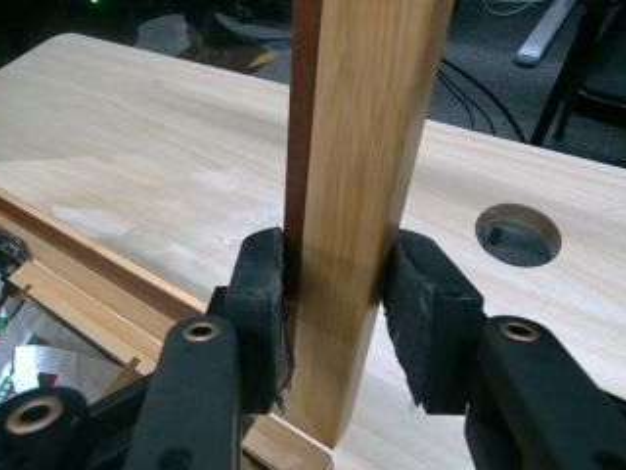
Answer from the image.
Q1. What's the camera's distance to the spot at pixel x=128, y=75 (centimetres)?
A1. 42.9 cm

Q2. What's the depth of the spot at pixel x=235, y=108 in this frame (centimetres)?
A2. 37.6 cm

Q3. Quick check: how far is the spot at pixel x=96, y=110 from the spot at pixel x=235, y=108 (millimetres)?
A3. 138 mm

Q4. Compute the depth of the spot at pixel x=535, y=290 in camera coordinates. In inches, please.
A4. 9.7 in

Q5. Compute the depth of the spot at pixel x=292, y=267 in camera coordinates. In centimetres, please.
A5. 9.7 cm

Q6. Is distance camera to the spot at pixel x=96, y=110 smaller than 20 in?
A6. yes

